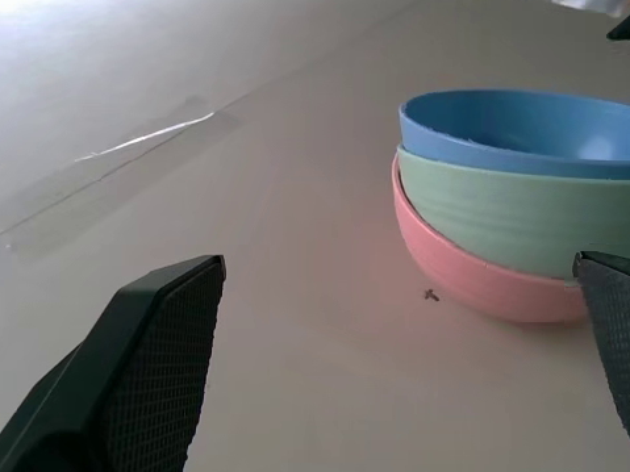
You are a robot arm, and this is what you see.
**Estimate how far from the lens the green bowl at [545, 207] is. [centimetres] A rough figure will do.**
Close to 19 centimetres.

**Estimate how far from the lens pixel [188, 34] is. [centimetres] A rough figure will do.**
Close to 52 centimetres.

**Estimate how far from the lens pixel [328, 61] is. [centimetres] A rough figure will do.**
Close to 48 centimetres.

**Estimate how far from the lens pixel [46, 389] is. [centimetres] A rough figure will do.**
Close to 6 centimetres.

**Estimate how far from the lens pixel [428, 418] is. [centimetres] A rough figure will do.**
Close to 21 centimetres.

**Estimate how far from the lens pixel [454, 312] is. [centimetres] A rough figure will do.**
Close to 25 centimetres.

